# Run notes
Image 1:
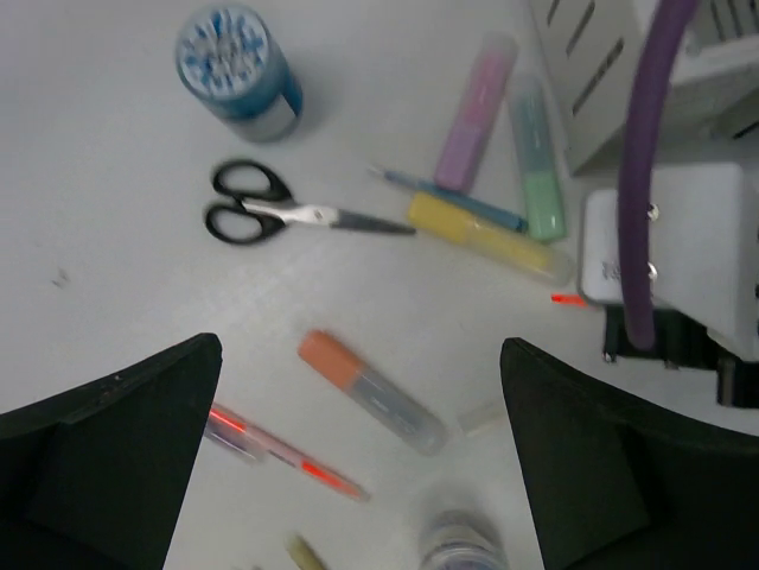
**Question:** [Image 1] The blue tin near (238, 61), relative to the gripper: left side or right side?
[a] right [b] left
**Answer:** b

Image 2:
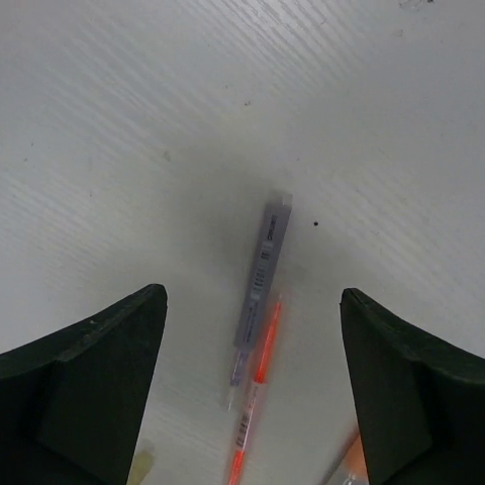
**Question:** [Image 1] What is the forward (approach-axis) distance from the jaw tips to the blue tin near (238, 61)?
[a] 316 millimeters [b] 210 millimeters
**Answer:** b

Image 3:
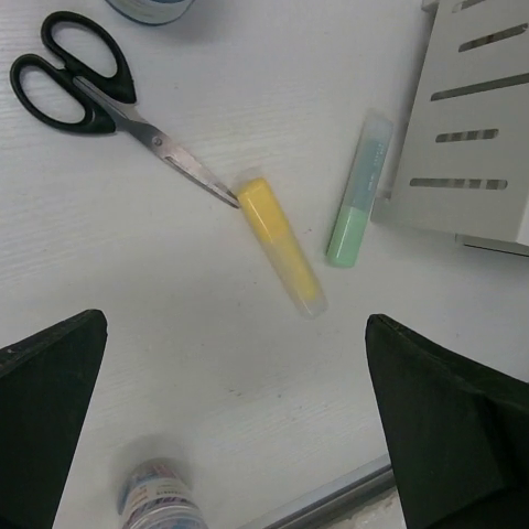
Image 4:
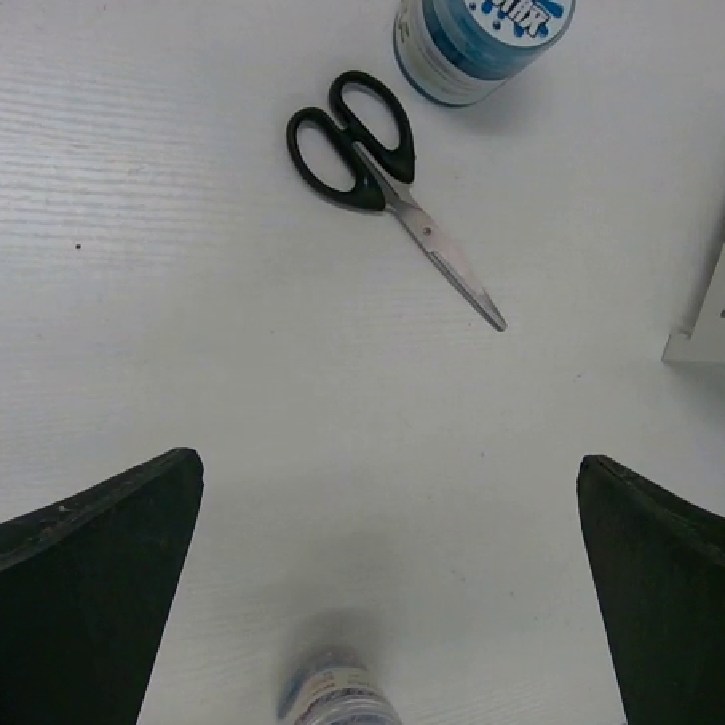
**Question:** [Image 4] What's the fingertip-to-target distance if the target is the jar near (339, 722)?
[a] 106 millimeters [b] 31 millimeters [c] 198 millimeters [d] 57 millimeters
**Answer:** c

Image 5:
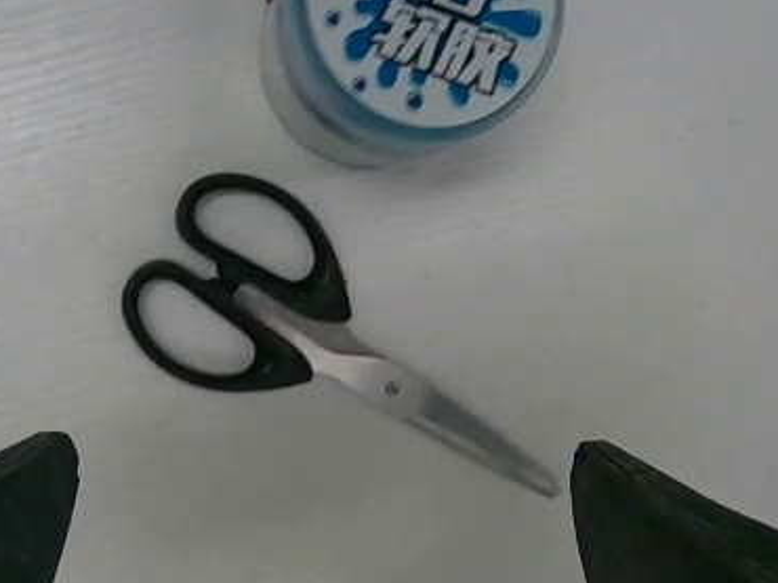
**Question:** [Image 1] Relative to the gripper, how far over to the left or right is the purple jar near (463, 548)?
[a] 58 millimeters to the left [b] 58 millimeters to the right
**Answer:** b

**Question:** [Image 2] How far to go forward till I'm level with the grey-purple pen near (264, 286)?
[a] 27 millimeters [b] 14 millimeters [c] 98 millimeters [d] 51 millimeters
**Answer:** a

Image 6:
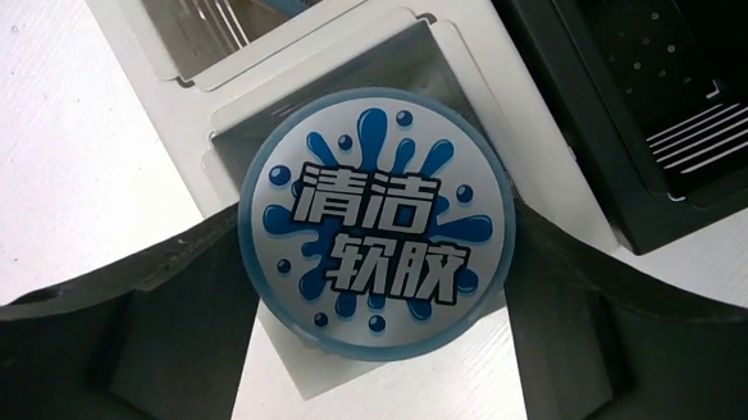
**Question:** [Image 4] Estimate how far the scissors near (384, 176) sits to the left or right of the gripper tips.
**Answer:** 9 millimeters to the left

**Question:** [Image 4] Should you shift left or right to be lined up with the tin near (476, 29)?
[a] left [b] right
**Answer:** b

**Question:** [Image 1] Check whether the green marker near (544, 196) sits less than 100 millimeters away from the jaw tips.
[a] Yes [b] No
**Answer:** b

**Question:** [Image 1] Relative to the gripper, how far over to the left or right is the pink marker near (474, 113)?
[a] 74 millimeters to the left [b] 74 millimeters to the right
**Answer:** b

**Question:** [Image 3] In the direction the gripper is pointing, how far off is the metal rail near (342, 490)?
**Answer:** 14 millimeters

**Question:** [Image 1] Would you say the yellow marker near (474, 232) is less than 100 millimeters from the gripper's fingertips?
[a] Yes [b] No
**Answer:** b

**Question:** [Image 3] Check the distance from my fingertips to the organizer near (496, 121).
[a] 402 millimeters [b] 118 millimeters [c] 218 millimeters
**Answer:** c

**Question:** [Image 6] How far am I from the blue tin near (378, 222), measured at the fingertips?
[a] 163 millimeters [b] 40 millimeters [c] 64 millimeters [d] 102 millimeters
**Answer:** b

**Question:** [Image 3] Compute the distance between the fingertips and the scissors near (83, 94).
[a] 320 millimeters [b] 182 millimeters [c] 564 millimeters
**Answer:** b

